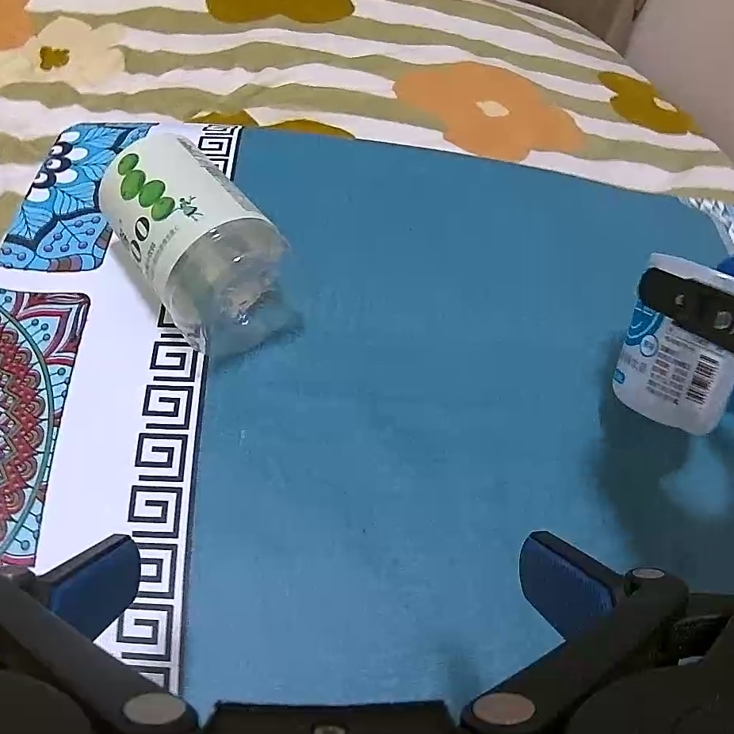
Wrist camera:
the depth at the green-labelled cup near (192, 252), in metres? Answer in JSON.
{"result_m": 0.237}

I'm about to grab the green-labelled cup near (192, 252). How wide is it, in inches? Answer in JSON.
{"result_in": 2.3}

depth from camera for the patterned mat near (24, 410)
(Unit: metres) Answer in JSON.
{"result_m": 0.245}

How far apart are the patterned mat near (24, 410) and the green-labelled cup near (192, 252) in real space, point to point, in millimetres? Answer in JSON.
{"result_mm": 106}

